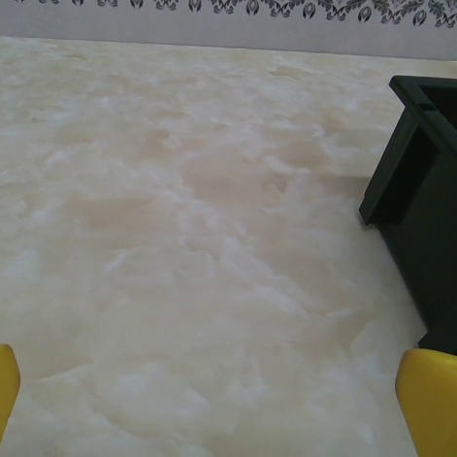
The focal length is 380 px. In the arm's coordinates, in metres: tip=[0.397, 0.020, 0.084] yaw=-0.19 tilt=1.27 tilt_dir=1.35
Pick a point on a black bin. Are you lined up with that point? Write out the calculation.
Black bin: at (446, 218)
Spot straight below the gripper: (190, 455)
Offset right in the picture ≈ 0.108 m
Offset up in the picture ≈ 0.082 m
Picture right, in the arm's axes = (cos(yaw), sin(yaw)) = (cos(-0.19), sin(-0.19)) = (0.982, -0.189)
Picture up, in the arm's axes = (-sin(yaw), cos(yaw)) = (0.189, 0.982)
Move = offset right * picture right + offset up * picture up = 0.108 * (0.982, -0.189) + 0.082 * (0.189, 0.982) = (0.122, 0.060) m
Target = tip + move = (0.397, 0.020) + (0.122, 0.060) = (0.519, 0.080) m
Length of the move = sqrt(0.122^2 + 0.060^2) = 0.136 m
Lined up (within 0.02 m)? 0.136 >= 0.02, so no
